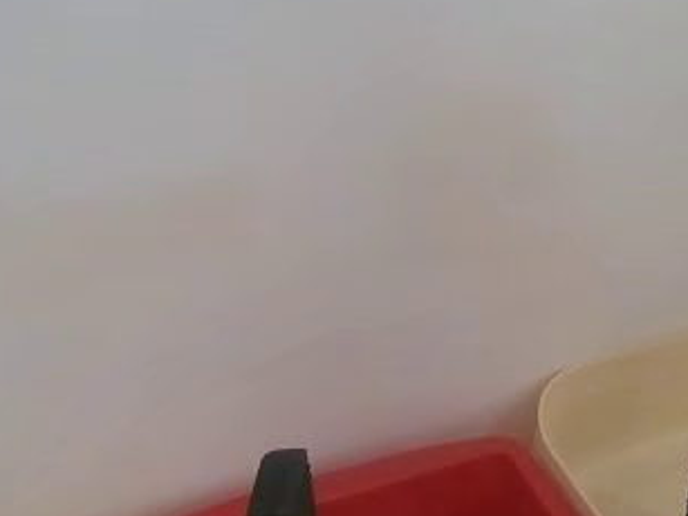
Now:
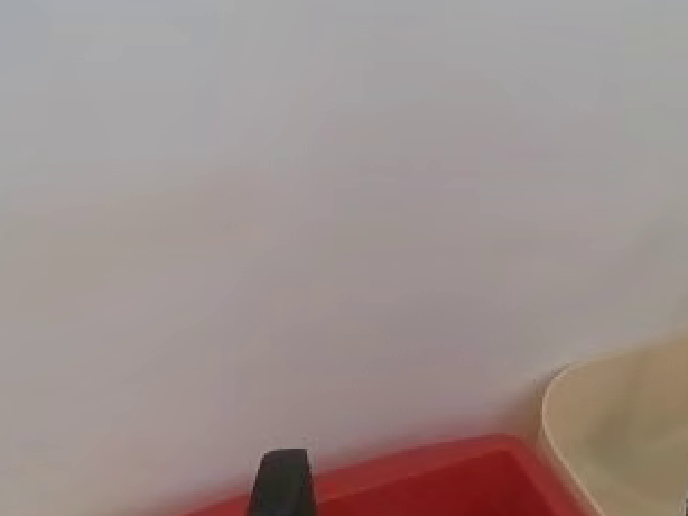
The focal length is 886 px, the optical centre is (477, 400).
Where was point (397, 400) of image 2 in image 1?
[395, 402]
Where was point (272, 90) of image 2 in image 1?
[270, 95]
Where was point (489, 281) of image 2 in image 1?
[486, 284]
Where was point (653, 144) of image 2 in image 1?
[649, 148]
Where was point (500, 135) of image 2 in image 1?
[497, 139]
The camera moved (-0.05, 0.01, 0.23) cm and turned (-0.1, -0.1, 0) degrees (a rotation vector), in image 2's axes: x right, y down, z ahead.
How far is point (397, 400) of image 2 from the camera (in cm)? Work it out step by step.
In image 1: (395, 402)
Lens distortion: small
Without the rotation = (395, 402) rotated by (0.1, 0.1, 0) degrees = (397, 400)
Shift in x = 397 - 397 = 0 px, too small to triangulate
Depth ≈ 39.9 cm
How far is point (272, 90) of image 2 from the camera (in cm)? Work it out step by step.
In image 1: (270, 95)
Lens distortion: small
Without the rotation = (270, 95) rotated by (0.1, 0.1, 0) degrees = (272, 93)
Shift in y = 93 - 90 = 3 px, too small to triangulate
Depth ≈ 27.2 cm
